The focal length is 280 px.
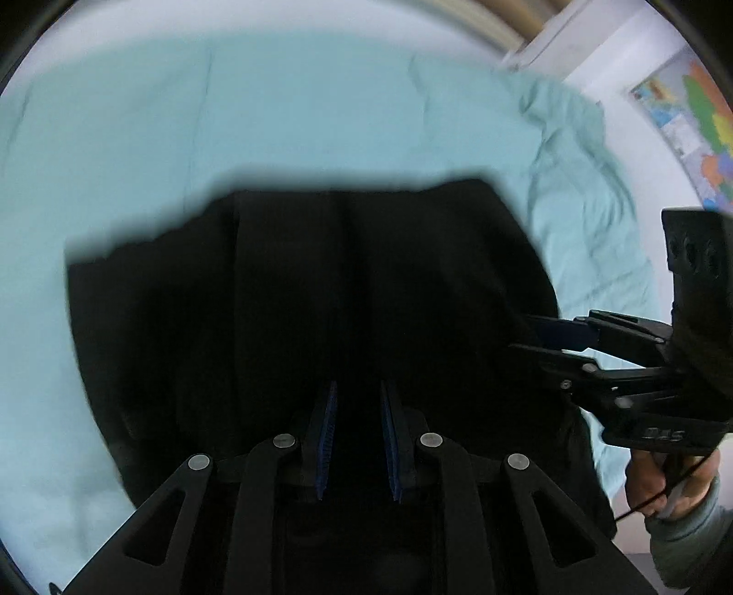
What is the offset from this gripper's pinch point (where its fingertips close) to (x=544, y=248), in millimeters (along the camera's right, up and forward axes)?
(309, 140, 265)

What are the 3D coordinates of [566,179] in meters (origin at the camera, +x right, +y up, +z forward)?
(0.441, 0.283, 0.440)

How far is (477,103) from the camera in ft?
1.378

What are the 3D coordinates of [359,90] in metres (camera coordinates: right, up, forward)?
(-0.003, 0.322, 0.322)

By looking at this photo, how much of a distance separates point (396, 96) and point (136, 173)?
0.381m

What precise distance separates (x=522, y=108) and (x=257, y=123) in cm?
63.3

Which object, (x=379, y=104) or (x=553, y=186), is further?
(x=553, y=186)

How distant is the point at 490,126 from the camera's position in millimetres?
426

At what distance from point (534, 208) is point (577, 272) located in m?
0.147

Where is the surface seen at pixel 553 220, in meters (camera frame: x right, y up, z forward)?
(0.355, 0.168, 0.416)

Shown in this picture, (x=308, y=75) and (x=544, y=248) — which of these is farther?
(x=544, y=248)

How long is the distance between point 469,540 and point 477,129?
0.568 metres

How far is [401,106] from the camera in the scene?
35.2 centimetres

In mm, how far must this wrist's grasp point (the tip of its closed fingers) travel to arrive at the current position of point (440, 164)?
359

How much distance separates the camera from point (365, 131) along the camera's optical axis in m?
0.319

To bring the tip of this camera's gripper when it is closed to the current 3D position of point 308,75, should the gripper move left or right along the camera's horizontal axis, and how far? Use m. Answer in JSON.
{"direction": "left", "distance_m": 0.075}

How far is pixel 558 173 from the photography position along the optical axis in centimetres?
44.4

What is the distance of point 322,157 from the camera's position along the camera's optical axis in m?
0.296

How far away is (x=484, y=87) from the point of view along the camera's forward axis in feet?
1.441

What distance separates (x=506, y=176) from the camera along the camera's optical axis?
42.1 centimetres

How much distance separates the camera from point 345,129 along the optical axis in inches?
12.15

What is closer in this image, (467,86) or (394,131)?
(394,131)

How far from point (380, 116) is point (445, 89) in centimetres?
19.6

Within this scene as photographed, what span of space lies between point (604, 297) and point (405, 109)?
1.715 feet
